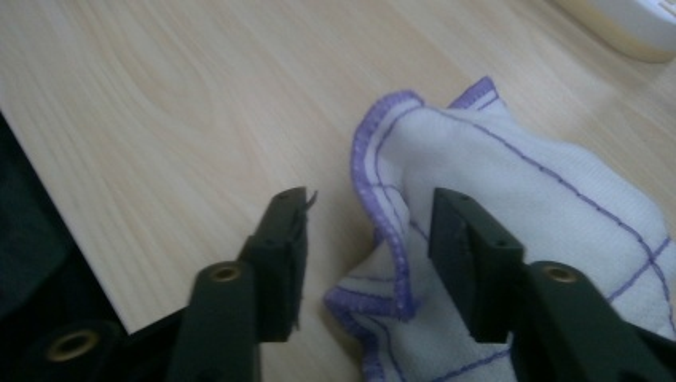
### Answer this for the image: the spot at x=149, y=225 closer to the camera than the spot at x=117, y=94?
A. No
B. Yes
B.

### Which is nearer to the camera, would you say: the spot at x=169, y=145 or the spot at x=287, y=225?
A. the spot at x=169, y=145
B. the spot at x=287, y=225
B.

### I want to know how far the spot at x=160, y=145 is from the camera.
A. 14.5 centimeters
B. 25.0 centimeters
A.

